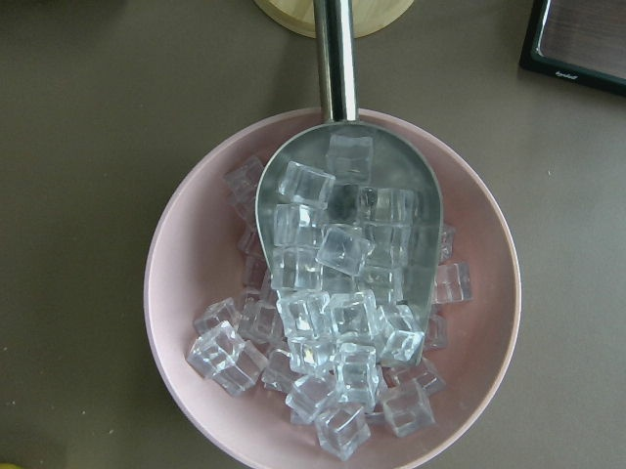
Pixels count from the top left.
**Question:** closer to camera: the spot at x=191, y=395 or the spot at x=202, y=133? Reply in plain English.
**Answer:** The spot at x=191, y=395 sits closer.

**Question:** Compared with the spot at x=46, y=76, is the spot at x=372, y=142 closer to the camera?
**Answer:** Yes

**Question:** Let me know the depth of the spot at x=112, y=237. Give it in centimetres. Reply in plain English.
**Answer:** Roughly 33.5 cm.

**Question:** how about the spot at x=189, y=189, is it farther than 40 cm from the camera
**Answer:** No

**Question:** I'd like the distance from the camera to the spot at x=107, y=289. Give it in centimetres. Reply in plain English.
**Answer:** It's about 33.2 cm away.

